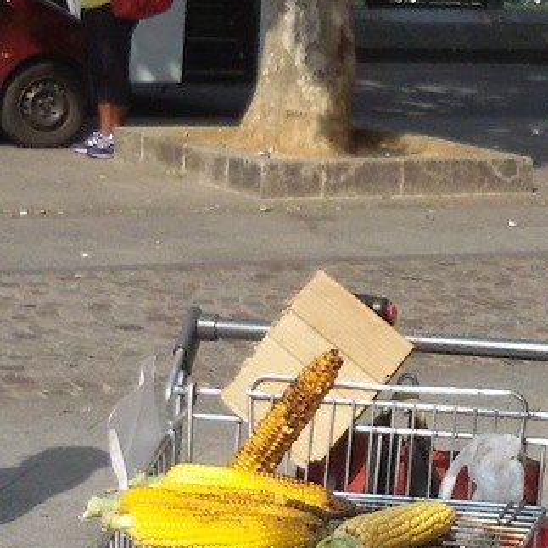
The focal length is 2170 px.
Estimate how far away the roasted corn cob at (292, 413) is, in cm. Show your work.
Endpoints: (336, 350), (247, 473)
True size ≈ 21.9 cm
Size in pixels = √((336 − 247)² + (473 − 350)²) = 152 px
Distance from the camera = focal length × true size / size in pixels = 2170 × 21.9 / 152 = 312.7 cm
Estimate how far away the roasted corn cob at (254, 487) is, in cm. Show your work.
Endpoints: (155, 477), (354, 511)
True size ≈ 27.9 cm
Size in pixels = √((354 − 155)² + (511 − 477)²) = 202 px
Distance from the camera = focal length × true size / size in pixels = 2170 × 27.9 / 202 = 299.7 cm
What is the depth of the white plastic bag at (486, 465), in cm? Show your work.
Endpoints: (440, 484), (524, 484)
True size ≈ 13.8 cm
Size in pixels = 524 − 440 = 84 px
Distance from the camera = focal length × true size / size in pixels = 2170 × 13.8 / 84 = 356.5 cm
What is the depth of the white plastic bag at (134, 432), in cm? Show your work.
Endpoints: (151, 358), (121, 490)
True size ≈ 20.2 cm
Size in pixels = √((151 − 121)² + (490 − 358)²) = 135 px
Distance from the camera = focal length × true size / size in pixels = 2170 × 20.2 / 135 = 324.7 cm
